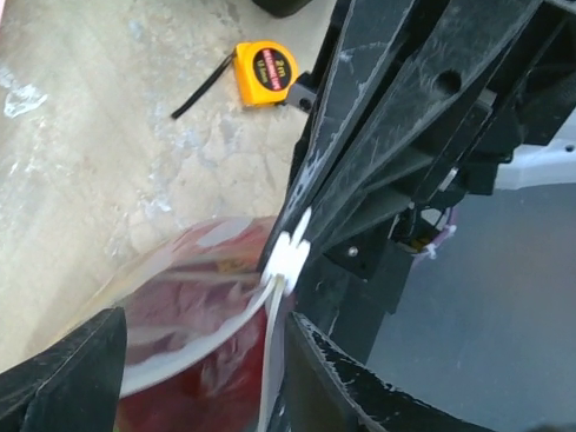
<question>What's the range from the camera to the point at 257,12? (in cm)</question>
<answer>48.6cm</answer>
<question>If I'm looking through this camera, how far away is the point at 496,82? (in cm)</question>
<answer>19.3cm</answer>
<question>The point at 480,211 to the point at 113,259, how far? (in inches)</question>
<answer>16.2in</answer>
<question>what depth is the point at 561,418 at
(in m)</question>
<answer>0.626m</answer>
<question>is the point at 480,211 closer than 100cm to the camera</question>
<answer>Yes</answer>
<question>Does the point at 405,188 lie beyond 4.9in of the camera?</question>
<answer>Yes</answer>
